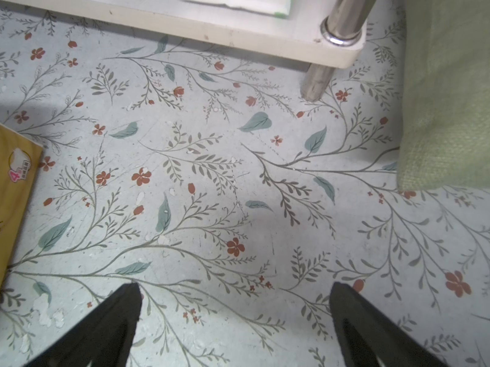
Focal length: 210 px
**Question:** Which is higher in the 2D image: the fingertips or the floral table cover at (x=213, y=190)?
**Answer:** the floral table cover at (x=213, y=190)

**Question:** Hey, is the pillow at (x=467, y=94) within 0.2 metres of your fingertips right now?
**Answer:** yep

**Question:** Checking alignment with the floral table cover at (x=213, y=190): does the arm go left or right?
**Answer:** left

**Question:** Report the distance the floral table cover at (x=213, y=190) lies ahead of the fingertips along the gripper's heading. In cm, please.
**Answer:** roughly 10.4 centimetres

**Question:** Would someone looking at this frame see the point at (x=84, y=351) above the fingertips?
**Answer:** nope

